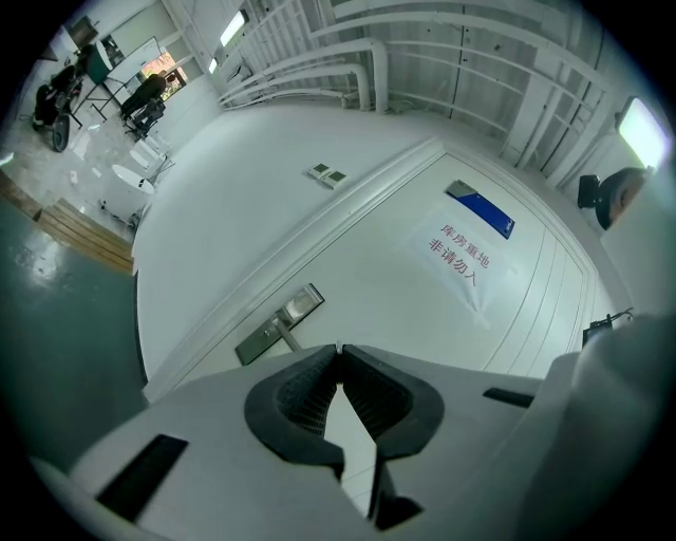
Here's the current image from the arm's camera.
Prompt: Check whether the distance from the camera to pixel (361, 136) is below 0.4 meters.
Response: no

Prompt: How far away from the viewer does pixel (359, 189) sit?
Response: Maybe 0.540 meters.

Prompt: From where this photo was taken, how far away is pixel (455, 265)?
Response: It's about 0.404 meters away.

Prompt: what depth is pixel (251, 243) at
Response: Around 0.575 meters.

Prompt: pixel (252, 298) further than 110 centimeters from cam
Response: no

